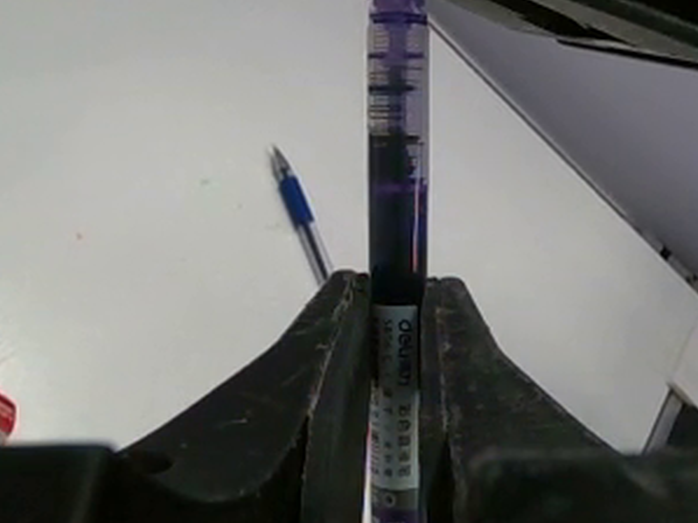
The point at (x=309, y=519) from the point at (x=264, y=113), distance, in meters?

Best guess: 0.488 meters.

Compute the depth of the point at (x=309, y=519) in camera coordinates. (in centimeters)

That's 7.0 centimeters.

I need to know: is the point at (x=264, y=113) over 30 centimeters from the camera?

yes

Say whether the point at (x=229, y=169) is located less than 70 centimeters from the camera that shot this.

yes

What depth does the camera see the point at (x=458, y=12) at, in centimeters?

The camera is 76.9 centimeters from the point at (x=458, y=12).

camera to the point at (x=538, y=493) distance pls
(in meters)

I'd estimate 0.034 meters.

